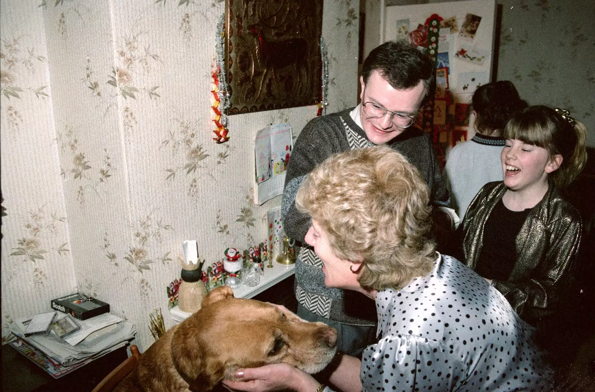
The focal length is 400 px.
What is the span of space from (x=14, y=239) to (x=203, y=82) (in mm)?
1119

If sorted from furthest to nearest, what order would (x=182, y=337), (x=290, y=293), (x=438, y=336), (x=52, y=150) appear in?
(x=290, y=293), (x=52, y=150), (x=182, y=337), (x=438, y=336)

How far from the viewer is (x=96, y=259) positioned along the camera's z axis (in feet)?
6.37

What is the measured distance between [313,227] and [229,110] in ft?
3.63

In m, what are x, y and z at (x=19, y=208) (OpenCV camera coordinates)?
(-1.25, 0.05, 1.80)

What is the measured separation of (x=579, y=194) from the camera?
389 cm

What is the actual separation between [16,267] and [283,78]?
1.67 metres

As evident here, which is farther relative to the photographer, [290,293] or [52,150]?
[290,293]

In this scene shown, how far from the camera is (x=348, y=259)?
3.74ft

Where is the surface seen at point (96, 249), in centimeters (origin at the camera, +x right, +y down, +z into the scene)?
(-96, 25, 192)

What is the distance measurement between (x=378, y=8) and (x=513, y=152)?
7.63 ft

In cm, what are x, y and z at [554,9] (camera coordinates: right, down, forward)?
(272, -196, 422)

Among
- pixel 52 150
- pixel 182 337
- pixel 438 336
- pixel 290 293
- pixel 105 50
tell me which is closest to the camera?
pixel 438 336

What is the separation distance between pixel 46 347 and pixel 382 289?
1475 mm

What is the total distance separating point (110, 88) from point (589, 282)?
427 cm

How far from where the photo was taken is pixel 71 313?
1.90 meters

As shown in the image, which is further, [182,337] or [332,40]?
[332,40]

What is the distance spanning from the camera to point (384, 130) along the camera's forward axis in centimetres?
160

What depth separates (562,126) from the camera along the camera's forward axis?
6.11ft

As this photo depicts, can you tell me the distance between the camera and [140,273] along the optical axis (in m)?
1.82

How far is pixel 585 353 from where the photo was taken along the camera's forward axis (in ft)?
10.0

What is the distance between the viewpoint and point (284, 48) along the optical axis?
233cm

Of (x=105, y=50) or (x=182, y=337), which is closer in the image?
(x=182, y=337)
